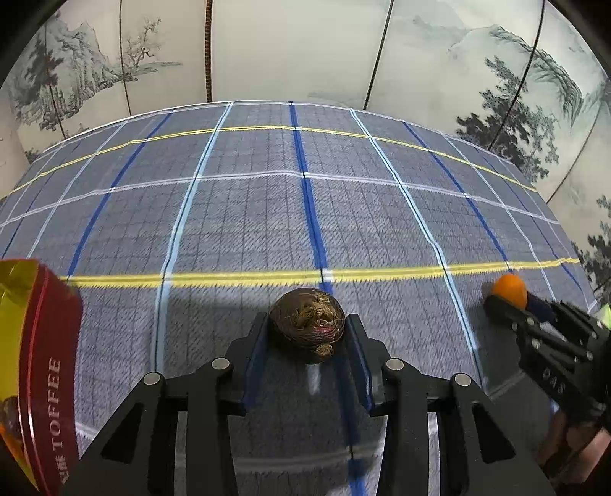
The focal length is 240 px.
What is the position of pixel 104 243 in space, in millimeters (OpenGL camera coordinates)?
(-166, 12, -140)

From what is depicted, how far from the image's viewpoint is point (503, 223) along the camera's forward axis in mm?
229

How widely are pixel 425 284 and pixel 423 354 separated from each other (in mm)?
53

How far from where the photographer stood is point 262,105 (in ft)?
1.04

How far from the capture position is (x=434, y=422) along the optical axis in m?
0.10

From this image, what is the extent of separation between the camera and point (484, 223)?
0.713 feet

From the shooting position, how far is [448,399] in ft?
0.19

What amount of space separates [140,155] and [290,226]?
0.22 m

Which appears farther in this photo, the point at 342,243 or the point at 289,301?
the point at 342,243

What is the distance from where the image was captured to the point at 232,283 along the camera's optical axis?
0.456 ft

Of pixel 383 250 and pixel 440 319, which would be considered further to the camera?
pixel 383 250

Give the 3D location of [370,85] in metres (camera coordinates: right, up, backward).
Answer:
(0.201, 0.537, -0.564)

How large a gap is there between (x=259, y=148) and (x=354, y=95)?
1.889 ft

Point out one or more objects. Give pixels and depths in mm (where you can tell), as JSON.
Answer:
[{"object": "painted folding screen", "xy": [290, 49]}, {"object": "blue-grey plaid tablecloth", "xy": [267, 214], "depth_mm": 175}, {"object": "red toffee tin", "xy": [45, 343]}]

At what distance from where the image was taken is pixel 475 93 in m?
0.47

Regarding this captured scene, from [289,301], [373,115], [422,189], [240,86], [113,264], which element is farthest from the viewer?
[240,86]

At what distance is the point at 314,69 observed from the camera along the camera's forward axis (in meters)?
0.52

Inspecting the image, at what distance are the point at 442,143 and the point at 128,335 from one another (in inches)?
19.88
